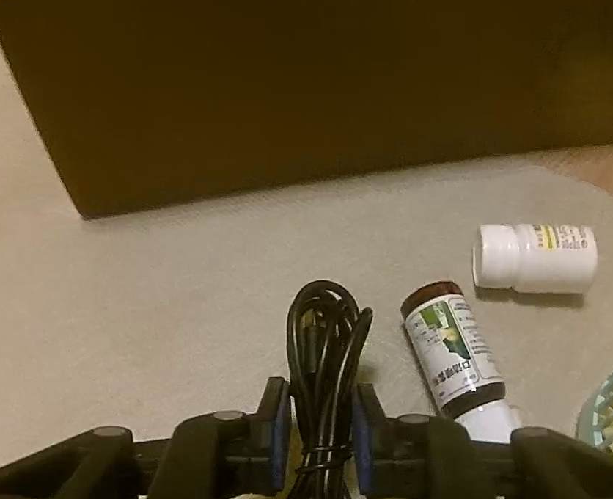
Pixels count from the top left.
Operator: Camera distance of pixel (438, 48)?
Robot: 20 centimetres
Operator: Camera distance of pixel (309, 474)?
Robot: 13 centimetres
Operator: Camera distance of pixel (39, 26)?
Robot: 16 centimetres
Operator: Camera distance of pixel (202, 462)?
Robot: 9 centimetres
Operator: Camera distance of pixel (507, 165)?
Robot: 26 centimetres
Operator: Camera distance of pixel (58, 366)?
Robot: 20 centimetres
